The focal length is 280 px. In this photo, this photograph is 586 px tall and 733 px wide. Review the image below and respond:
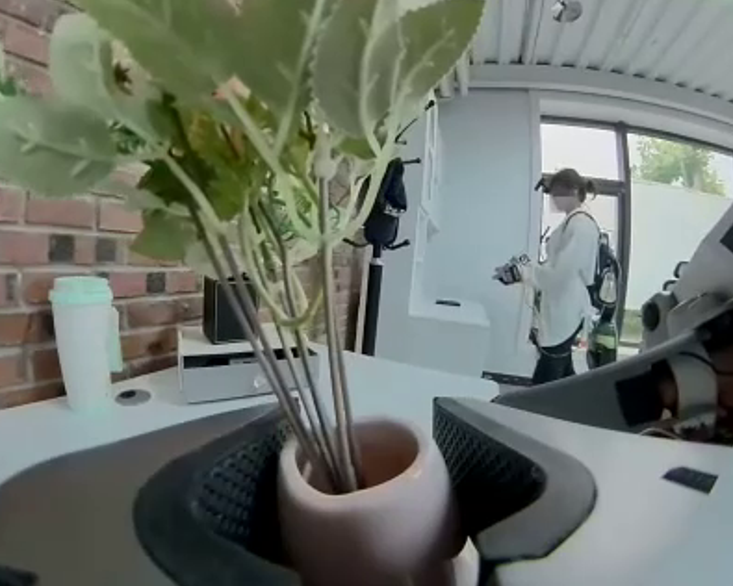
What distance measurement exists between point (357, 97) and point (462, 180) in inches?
100.81

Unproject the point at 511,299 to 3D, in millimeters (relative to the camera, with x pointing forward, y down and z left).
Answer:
(2249, 68, -1237)

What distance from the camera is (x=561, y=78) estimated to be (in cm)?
181.5

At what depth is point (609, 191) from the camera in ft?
6.857

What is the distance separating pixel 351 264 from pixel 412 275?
0.307 m

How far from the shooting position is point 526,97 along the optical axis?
2.037m

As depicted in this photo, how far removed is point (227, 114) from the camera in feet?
0.200

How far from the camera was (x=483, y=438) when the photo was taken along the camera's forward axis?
7.7 cm

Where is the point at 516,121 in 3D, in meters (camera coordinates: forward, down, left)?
(2.097, -1.540, -1.376)

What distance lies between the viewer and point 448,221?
2.349 m

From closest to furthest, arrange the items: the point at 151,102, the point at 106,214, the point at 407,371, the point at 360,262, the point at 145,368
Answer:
1. the point at 151,102
2. the point at 106,214
3. the point at 145,368
4. the point at 407,371
5. the point at 360,262

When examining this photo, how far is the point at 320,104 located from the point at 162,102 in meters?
0.047

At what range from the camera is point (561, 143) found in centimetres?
218.7

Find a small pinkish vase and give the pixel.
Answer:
[373, 579]

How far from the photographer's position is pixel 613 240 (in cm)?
217.0

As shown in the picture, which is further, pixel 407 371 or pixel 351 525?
pixel 407 371

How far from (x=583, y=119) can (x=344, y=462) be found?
343.4cm

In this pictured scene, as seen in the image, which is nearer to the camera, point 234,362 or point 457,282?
point 234,362
